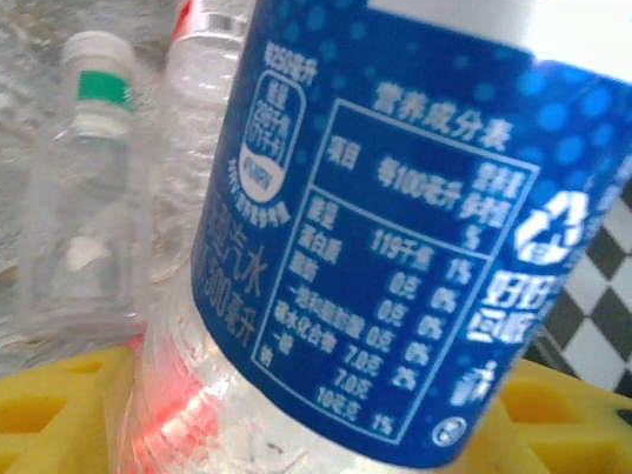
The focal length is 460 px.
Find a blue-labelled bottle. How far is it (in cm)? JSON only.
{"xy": [424, 161], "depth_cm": 4.5}
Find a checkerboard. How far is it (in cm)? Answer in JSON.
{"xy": [583, 341], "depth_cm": 30.2}
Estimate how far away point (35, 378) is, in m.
0.07
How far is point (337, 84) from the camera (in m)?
0.05
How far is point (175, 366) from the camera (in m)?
0.07
